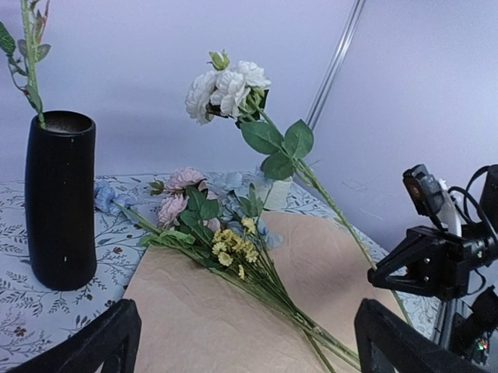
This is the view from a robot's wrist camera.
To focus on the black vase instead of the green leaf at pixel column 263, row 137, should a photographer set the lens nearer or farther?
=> nearer
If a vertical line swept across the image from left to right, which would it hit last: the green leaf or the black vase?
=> the green leaf
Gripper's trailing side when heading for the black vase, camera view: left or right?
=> right
